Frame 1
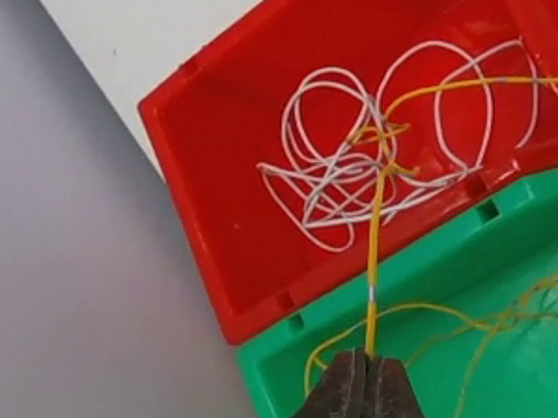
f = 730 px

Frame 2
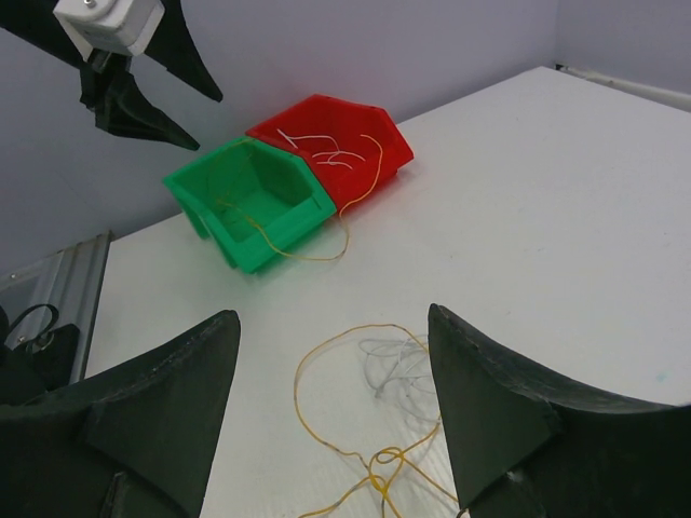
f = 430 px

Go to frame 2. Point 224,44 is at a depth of 52.0 centimetres.
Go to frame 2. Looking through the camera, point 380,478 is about 26.7 centimetres away.
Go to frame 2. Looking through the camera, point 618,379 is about 27.5 centimetres away.
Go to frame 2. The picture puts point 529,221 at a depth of 40.7 centimetres.
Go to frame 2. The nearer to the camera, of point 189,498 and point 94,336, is point 189,498.
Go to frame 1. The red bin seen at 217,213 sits 32.9 centimetres from the camera.
